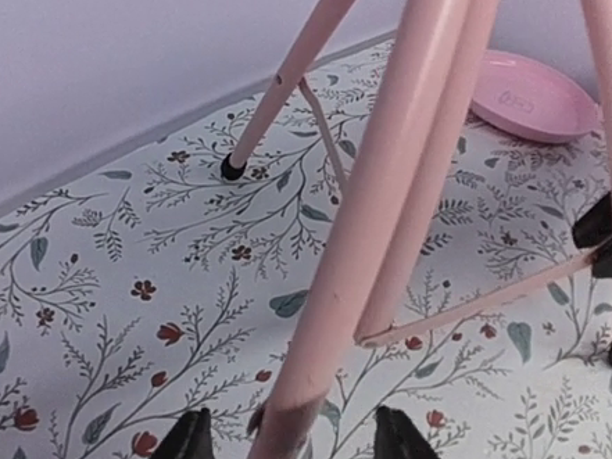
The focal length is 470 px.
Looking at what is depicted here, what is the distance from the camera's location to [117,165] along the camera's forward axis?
391 millimetres

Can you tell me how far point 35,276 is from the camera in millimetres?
301

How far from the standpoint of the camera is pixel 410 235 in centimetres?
19.3

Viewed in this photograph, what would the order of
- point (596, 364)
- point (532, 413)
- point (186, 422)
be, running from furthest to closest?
1. point (596, 364)
2. point (532, 413)
3. point (186, 422)

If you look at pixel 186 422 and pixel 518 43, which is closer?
pixel 186 422

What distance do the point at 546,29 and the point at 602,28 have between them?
1.952 feet

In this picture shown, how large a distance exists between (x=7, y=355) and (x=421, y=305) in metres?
0.28

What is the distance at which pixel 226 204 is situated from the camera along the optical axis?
36.9 cm

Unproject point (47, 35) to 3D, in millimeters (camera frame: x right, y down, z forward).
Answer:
(-207, -153, 317)

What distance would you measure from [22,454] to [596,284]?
0.42m

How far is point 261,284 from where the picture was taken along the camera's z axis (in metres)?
0.32

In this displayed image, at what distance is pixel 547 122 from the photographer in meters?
0.50

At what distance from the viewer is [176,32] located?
413 millimetres

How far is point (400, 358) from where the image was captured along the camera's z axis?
28.6 centimetres

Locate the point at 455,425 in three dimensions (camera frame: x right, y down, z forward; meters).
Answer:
(0.088, 0.116, 0.255)

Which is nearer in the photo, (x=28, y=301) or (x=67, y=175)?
(x=28, y=301)

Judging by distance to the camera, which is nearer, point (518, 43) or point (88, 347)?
point (88, 347)

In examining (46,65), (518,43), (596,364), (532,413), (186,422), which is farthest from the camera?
(518,43)

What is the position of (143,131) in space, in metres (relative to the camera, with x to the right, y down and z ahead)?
(-0.161, -0.096, 0.444)

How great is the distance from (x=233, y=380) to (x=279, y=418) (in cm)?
16.5

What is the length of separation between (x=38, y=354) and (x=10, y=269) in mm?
80

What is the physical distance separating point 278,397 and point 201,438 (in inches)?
1.07

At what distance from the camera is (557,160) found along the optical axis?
0.46 m
